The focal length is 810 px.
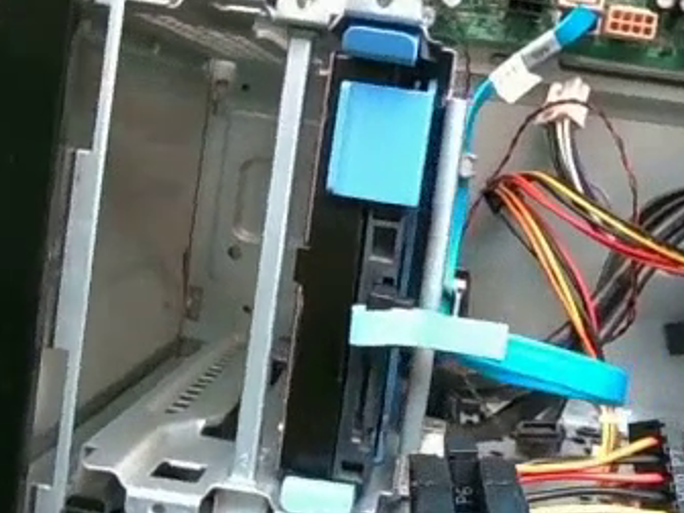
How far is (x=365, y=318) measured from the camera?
0.581 feet

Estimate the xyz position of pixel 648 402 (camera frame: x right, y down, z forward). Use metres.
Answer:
(0.130, 0.062, 0.336)

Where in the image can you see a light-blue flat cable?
[477,343]

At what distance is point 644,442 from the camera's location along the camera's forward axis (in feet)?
0.547

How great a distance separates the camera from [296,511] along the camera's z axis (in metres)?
0.188

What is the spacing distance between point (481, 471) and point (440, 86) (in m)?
0.088

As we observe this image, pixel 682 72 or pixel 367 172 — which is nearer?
pixel 367 172

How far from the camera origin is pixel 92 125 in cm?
18.0

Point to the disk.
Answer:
(322,355)

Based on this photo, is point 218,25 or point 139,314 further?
point 139,314

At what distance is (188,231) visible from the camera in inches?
13.23

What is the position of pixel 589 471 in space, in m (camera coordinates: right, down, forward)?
(0.051, 0.044, 0.166)

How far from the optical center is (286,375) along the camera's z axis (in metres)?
0.198

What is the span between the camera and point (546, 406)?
27.5 cm

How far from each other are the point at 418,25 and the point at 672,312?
0.209m

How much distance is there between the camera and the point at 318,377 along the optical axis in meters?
0.195

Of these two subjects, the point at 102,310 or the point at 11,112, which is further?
the point at 102,310

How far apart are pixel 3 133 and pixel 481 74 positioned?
0.662 feet
